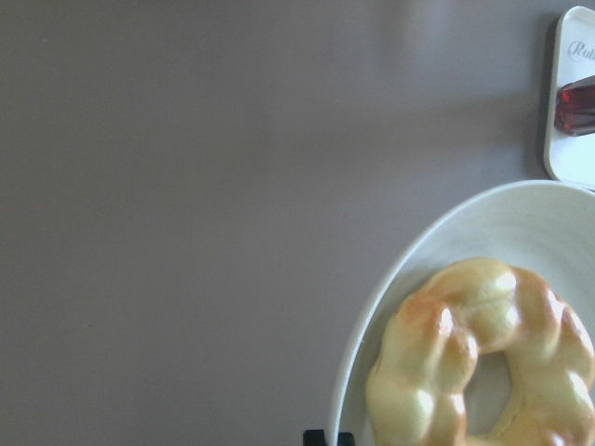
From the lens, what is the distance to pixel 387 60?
44.1cm

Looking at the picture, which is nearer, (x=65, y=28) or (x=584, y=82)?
(x=65, y=28)

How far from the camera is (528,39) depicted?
50.3 centimetres

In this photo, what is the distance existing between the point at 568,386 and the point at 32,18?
16.64 inches

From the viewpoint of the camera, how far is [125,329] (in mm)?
351

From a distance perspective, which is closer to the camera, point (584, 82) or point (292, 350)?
point (292, 350)

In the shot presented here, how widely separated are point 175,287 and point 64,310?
84 millimetres

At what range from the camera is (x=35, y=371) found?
32.8 centimetres

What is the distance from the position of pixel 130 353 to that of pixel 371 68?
34.6cm

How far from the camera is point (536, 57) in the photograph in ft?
1.66

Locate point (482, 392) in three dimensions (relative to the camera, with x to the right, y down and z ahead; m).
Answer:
(0.083, 0.075, 0.194)

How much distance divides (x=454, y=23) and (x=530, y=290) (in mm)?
385

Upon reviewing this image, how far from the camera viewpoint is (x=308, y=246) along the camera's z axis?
0.41 m

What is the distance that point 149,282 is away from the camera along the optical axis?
0.36 metres

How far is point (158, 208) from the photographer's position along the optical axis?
36.4 centimetres

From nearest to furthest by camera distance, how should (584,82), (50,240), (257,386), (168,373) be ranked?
(50,240) < (168,373) < (257,386) < (584,82)

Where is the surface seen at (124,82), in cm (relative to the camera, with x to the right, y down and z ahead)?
(-14.3, -11.8, 35.6)

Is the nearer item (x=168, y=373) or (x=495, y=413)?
(x=495, y=413)

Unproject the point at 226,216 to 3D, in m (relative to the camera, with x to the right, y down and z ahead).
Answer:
(-0.064, -0.008, 0.384)

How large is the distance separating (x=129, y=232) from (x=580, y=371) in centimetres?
31.5

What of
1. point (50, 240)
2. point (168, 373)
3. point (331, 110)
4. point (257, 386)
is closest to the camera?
point (50, 240)

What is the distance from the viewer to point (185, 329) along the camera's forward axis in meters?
0.37

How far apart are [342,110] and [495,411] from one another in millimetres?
306
